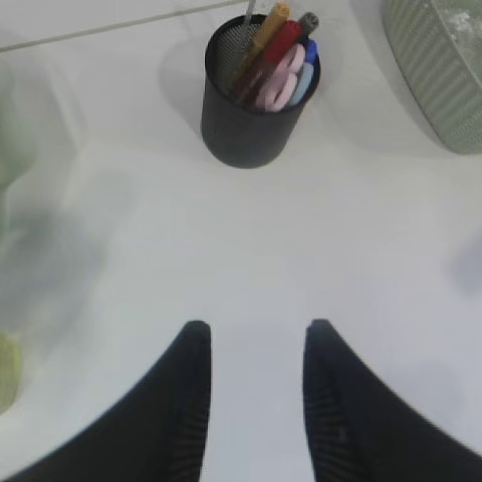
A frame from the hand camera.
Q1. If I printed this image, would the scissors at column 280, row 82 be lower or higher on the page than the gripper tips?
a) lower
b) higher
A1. b)

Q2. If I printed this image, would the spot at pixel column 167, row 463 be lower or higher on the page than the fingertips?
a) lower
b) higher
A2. a)

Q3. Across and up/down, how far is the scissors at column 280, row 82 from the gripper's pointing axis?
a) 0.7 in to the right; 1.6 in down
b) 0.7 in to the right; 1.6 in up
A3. b)

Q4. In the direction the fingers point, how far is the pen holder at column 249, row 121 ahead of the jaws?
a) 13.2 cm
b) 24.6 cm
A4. b)

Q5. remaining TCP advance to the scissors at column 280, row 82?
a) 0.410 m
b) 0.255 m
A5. b)

